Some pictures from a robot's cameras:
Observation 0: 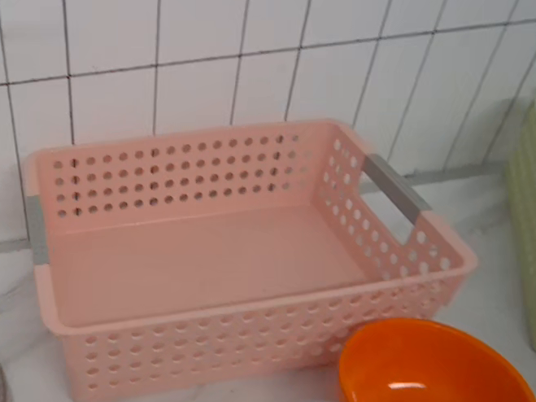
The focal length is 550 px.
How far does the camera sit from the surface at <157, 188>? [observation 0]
518 mm.
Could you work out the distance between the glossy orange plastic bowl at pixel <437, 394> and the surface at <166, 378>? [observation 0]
177 mm.
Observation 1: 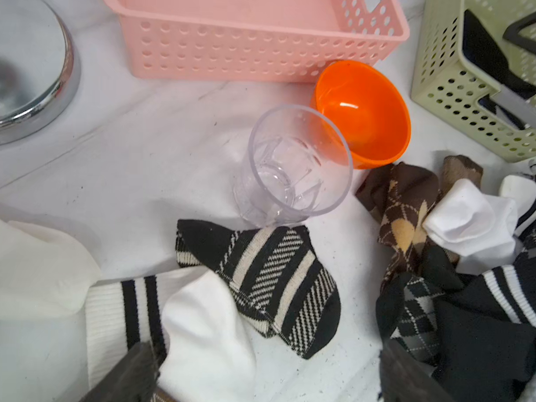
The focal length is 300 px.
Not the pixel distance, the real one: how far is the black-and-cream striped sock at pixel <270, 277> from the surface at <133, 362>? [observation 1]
169 mm.
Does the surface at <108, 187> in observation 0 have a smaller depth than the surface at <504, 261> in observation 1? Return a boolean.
False
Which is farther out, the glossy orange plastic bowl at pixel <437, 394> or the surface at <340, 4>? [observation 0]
The surface at <340, 4>.
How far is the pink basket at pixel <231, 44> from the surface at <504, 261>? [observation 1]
343 mm.
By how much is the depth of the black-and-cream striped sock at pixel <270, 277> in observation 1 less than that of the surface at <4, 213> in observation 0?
240 mm.
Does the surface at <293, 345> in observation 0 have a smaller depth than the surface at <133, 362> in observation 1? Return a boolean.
False
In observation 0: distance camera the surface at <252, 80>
548 mm.
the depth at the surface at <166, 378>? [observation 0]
367 mm.
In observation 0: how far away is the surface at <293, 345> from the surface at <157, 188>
200 mm.
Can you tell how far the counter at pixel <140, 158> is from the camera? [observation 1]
259 mm.
